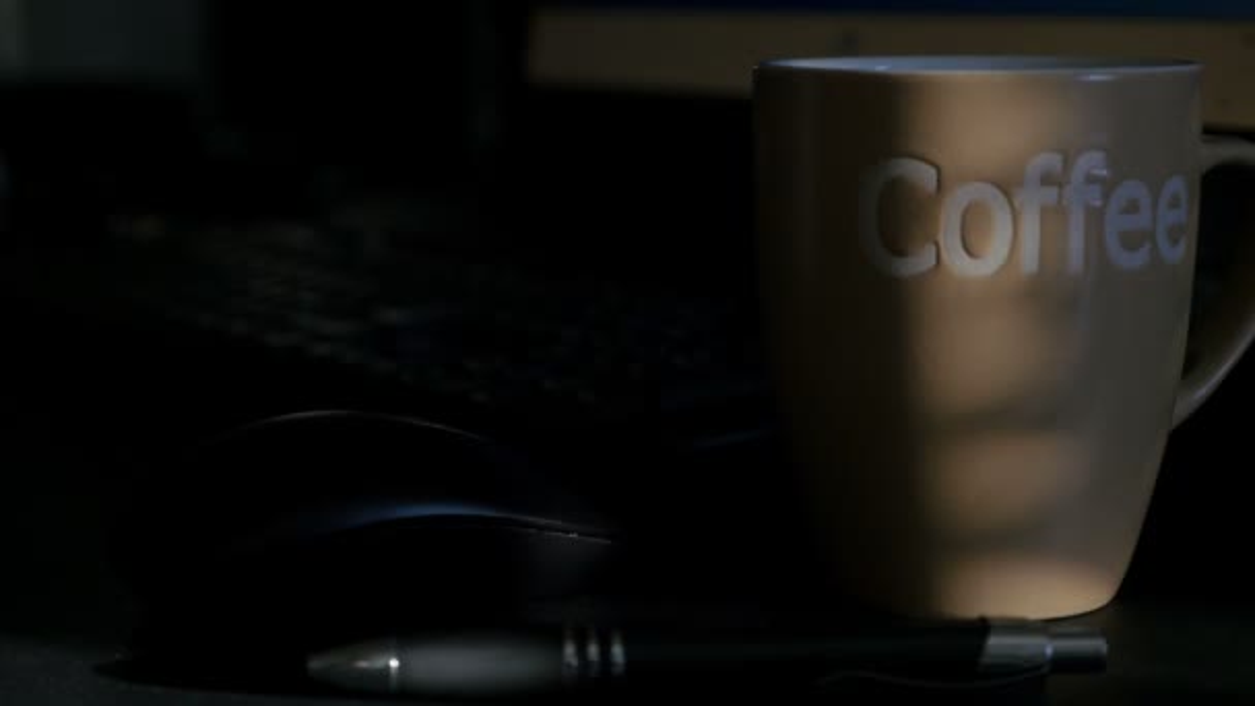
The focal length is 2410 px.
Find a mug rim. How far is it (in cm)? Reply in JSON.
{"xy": [981, 67], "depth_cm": 49.3}
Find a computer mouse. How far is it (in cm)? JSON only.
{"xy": [349, 535], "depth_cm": 45.0}
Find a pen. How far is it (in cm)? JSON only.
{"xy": [702, 657], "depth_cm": 42.9}
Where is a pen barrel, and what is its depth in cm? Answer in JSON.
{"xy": [799, 653], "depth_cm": 42.9}
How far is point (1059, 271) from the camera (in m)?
0.441
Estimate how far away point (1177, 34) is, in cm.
59.0
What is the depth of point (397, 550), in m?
0.455
